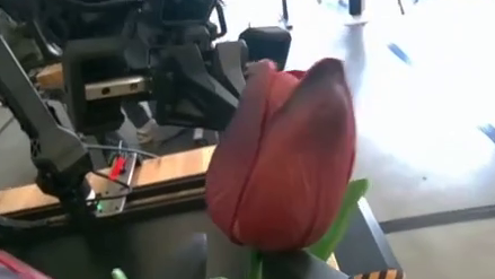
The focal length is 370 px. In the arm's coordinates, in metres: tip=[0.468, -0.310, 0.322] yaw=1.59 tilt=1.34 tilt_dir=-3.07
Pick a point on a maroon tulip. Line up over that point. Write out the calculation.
Maroon tulip: pixel (283, 159)
Where the gripper would land: (243, 253)
Gap right in the image ~ 0.015 m
Gap up in the image ~ -0.002 m
Image right, in the arm's axes = (cos(yaw), sin(yaw)) = (cos(1.59), sin(1.59)) = (-0.019, 1.000)
Image up, in the arm's axes = (-sin(yaw), cos(yaw)) = (-1.000, -0.019)
Move = gap right * image right + gap up * image up = 0.015 * (-0.019, 1.000) + (-0.002) * (-1.000, -0.019) = (0.002, 0.015) m
Target = tip + move = (0.468, -0.310) + (0.002, 0.015) = (0.470, -0.295) m
Distance to move = sqrt(0.002**2 + 0.015**2) = 0.015 m
Lined up to begin with (within 0.02 m)? 0.015 < 0.02, so yes
